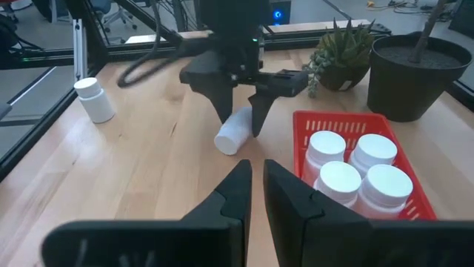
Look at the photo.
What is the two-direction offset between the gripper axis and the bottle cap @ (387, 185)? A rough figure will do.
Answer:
right by 12 centimetres, then down by 6 centimetres
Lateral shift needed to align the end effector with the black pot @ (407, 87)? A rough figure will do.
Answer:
right by 22 centimetres
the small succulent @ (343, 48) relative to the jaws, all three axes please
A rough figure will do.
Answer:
right by 16 centimetres, then up by 5 centimetres, then forward by 32 centimetres
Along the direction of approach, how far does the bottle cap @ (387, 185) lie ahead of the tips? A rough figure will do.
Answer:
roughly 8 centimetres
